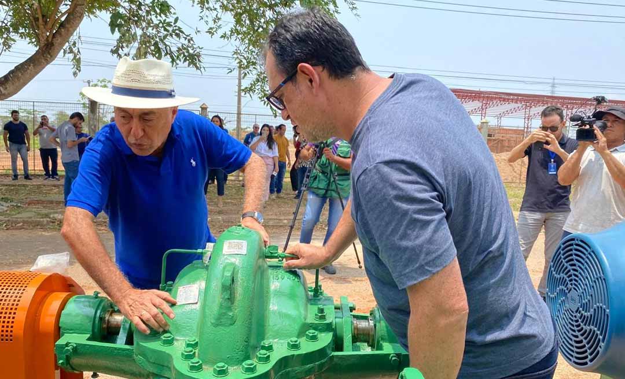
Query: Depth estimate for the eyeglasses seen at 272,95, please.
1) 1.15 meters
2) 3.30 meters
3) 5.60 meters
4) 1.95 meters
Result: 4
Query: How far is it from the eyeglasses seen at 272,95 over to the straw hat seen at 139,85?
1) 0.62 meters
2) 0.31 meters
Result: 1
